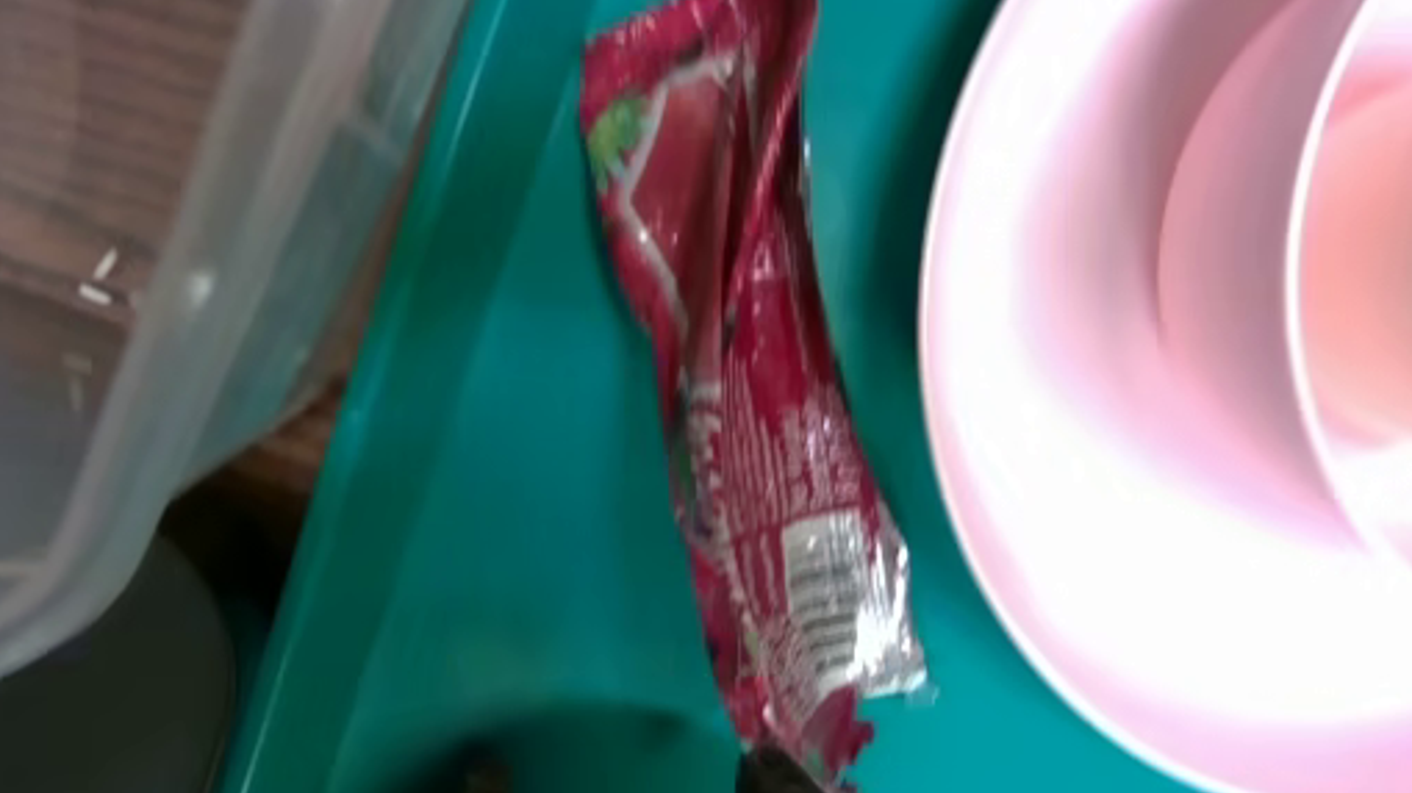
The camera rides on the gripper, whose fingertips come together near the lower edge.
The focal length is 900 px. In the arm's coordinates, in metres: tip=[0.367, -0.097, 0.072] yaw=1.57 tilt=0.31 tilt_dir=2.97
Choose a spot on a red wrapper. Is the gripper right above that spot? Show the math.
Red wrapper: pixel (694, 67)
Spot straight below the gripper: (601, 586)
Error right in the picture: about 0.015 m
Error up in the picture: about 0.091 m
Picture right, in the arm's axes = (cos(yaw), sin(yaw)) = (cos(1.57), sin(1.57)) = (0.001, 1.000)
Picture up, in the arm's axes = (-sin(yaw), cos(yaw)) = (-1.000, 0.001)
Move = error right * picture right + error up * picture up = 0.015 * (0.001, 1.000) + 0.091 * (-1.000, 0.001) = (-0.091, 0.015) m
Goal = tip + move = (0.367, -0.097) + (-0.091, 0.015) = (0.276, -0.082) m
Distance to move = sqrt((-0.091)^2 + 0.015^2) = 0.092 m
Lined up (within 0.02 m)? 0.092 >= 0.02, so no
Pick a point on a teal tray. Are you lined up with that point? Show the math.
Teal tray: pixel (486, 622)
Spot straight below the gripper: (601, 586)
Error right in the picture: about -0.021 m
Error up in the picture: about -0.008 m
Picture right, in the arm's axes = (cos(yaw), sin(yaw)) = (cos(1.57), sin(1.57)) = (0.001, 1.000)
Picture up, in the arm's axes = (-sin(yaw), cos(yaw)) = (-1.000, 0.001)
Move = error right * picture right + error up * picture up = -0.021 * (0.001, 1.000) + (-0.008) * (-1.000, 0.001) = (0.008, -0.021) m
Goal = tip + move = (0.367, -0.097) + (0.008, -0.021) = (0.375, -0.118) m
Distance to move = sqrt(0.008^2 + (-0.021)^2) = 0.022 m
Lined up (within 0.02 m)? 0.022 >= 0.02, so no
